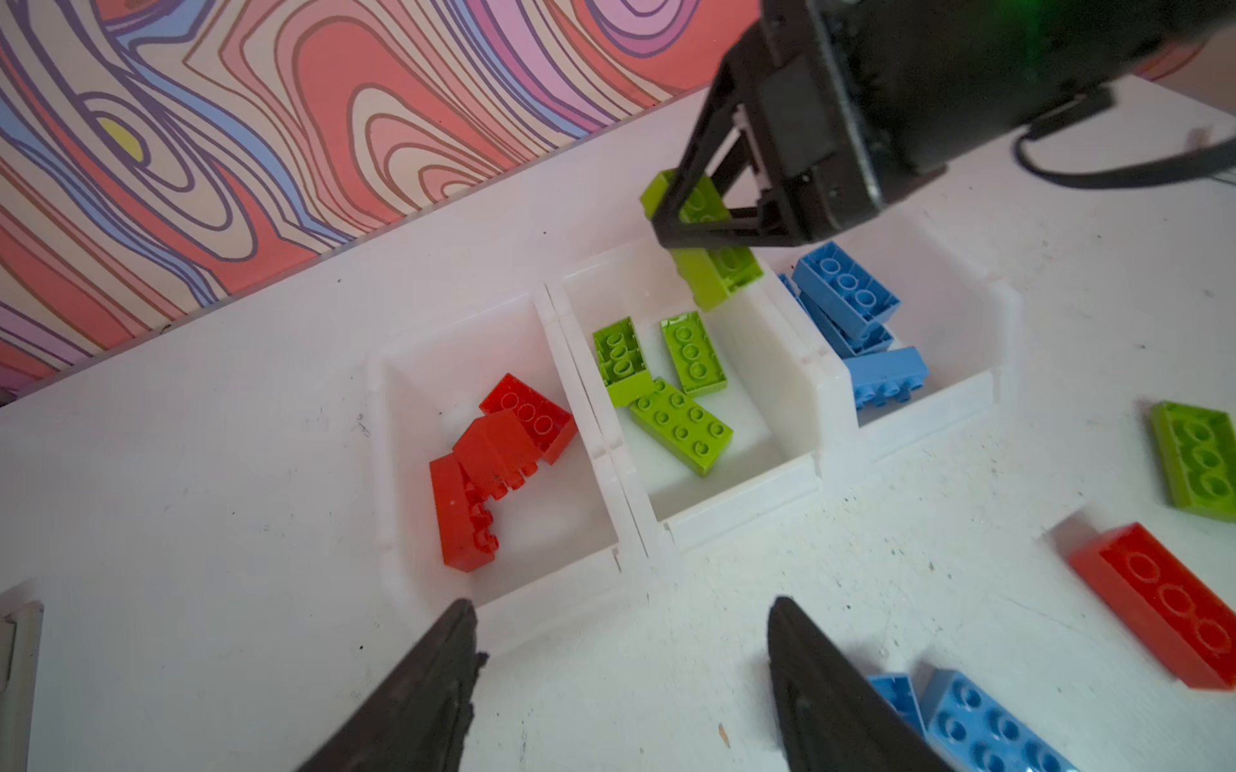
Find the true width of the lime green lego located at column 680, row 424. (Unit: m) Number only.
0.033

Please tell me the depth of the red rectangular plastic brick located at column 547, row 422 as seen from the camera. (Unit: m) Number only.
0.302

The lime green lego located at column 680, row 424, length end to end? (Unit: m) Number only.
0.063

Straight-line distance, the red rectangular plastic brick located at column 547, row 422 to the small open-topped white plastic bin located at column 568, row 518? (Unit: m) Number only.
0.063

